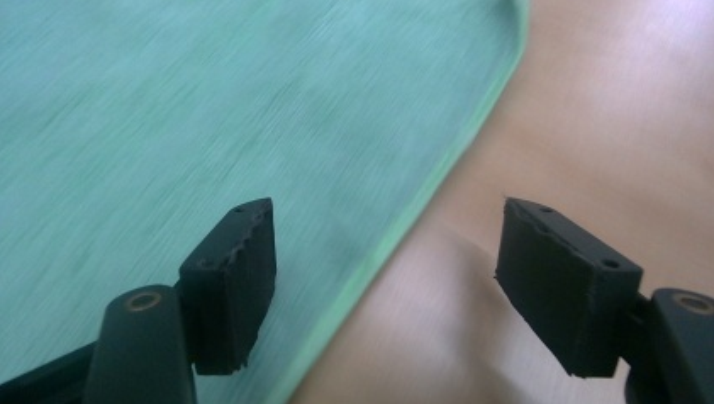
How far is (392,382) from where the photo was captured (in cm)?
10.2

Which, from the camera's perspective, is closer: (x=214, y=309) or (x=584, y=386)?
(x=214, y=309)

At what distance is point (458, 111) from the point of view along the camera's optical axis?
0.143 m

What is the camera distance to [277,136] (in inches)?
5.46

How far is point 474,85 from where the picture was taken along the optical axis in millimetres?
148

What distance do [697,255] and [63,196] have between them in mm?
213

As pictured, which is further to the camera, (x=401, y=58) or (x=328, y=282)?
(x=401, y=58)

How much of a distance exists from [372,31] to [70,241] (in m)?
0.142

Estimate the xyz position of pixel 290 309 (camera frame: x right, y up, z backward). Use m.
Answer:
(-0.020, -0.032, -0.111)

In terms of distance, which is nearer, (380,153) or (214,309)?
(214,309)

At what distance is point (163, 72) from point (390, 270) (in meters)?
0.125

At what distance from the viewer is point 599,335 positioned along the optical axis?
0.214ft

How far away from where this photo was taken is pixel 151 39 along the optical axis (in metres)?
0.163

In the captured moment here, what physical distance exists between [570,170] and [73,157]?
0.182 m

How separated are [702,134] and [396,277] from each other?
12.7cm

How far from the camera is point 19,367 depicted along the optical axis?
10.4 cm

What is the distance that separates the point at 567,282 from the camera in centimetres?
6.9

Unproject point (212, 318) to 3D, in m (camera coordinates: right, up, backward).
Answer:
(-0.026, -0.021, -0.065)

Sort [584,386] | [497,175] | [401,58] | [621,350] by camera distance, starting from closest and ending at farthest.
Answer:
1. [621,350]
2. [584,386]
3. [497,175]
4. [401,58]

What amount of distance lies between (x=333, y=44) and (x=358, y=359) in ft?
0.412

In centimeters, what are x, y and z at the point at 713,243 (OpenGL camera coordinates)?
(11.4, -1.3, -11.8)

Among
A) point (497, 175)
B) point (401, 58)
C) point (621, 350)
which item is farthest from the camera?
point (401, 58)

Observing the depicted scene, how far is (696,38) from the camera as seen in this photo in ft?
0.518
